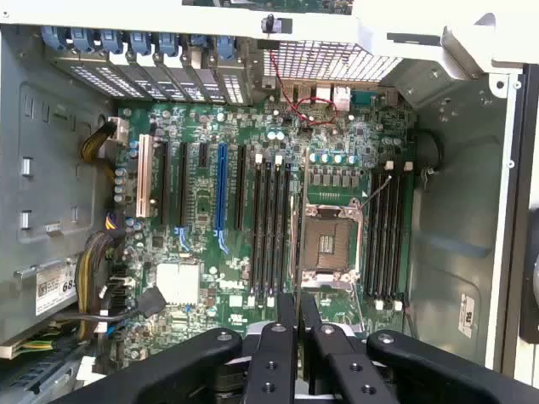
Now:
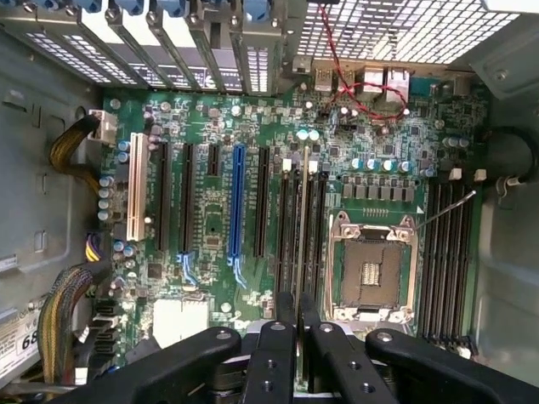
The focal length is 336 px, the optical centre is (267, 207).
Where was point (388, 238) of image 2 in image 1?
[340, 216]
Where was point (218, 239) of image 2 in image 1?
[207, 216]
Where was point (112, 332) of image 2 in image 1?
[125, 288]
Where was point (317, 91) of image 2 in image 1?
[282, 102]
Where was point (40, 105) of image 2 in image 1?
[75, 115]
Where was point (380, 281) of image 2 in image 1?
[333, 250]
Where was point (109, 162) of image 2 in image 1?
[122, 156]
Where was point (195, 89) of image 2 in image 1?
[189, 101]
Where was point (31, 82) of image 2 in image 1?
[70, 98]
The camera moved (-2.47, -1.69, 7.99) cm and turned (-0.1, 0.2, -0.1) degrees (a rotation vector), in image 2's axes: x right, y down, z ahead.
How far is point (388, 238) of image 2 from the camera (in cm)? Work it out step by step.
In image 1: (340, 216)
Lens distortion: small
Without the rotation = (340, 216) rotated by (0.1, -0.2, 0.1) degrees = (339, 216)
Disparity in x = 339 − 388 = -49 px
Pixels from centre = 339 − 267 = 72 px
Depth = (focal length × move right − pixels from centre × move ahead) ÷ disparity = (336 × (-2.47) − 72 × 7.99) ÷ (-49) = (-829.92 − 575.28) ÷ (-49) = -1405.2 ÷ (-49) = 28.7 cm
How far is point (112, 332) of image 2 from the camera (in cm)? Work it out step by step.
In image 1: (125, 288)
Lens distortion: small
Without the rotation = (125, 288) rotated by (0.1, -0.2, 0.1) degrees = (124, 287)
Disparity in y = 287 − 332 = -45 px
Pixels from centre = 287 − 207 = 80 px
Depth = (focal length × move down − pixels from centre × move ahead) ÷ disparity = (336 × (-1.69) − 80 × 7.99) ÷ (-45) = (-567.84 − 639.2) ÷ (-45) = -1207.04 ÷ (-45) = 26.8 cm
